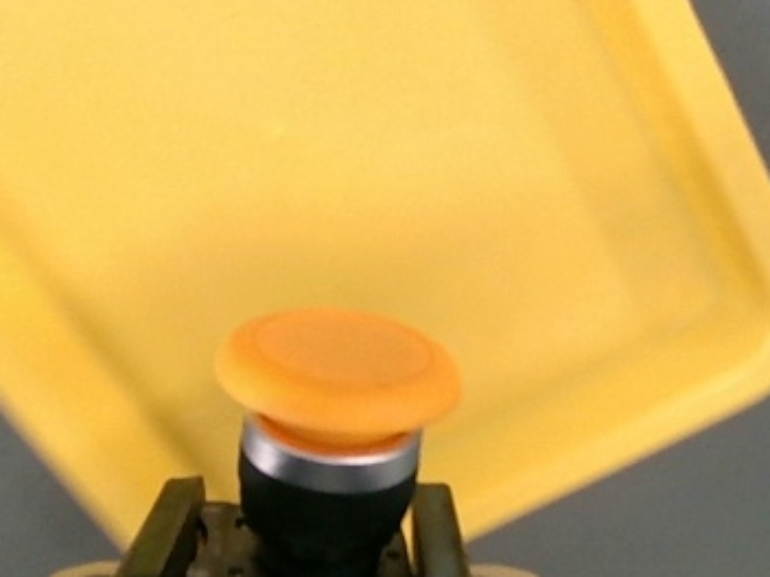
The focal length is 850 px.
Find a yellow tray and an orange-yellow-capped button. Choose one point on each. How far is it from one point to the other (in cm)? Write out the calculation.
Yellow tray: pixel (160, 29), depth: about 28.2 cm
Orange-yellow-capped button: pixel (346, 379), depth: about 12.9 cm
Gap across the image: about 11.1 cm
Depth gap = 28.2 - 12.9 = 15.3 cm
Distance = sqrt(gap across the image^2 + depth gap^2) = sqrt(11.1^2 + 15.3^2) = 18.9 cm
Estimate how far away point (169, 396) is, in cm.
33.1
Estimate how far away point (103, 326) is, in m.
0.321
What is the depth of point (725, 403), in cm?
29.6
